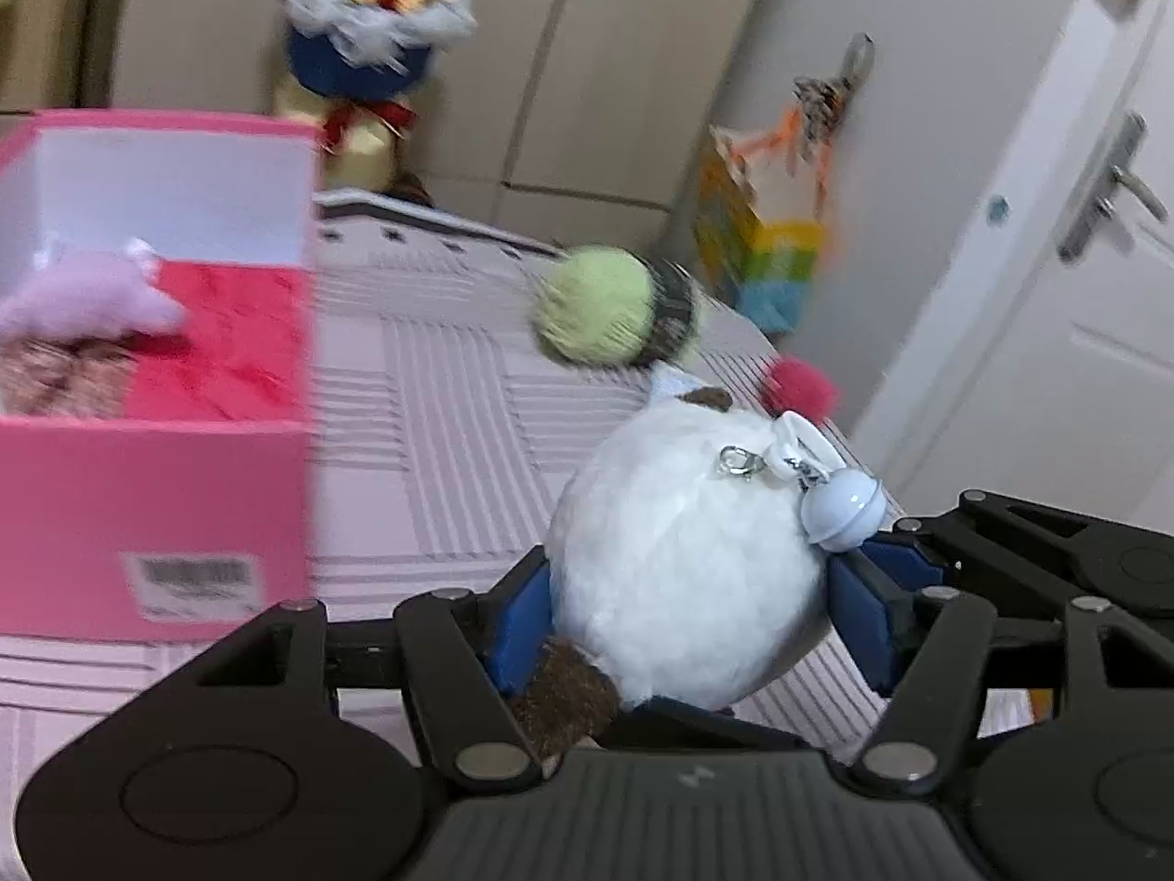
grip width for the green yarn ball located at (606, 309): 8.0 centimetres
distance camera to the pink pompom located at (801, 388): 51.5 centimetres
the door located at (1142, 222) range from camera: 83.6 centimetres
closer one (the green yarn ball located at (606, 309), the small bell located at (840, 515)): the small bell
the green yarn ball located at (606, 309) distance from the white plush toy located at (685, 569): 31.1 centimetres
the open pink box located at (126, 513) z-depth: 15.6 centimetres
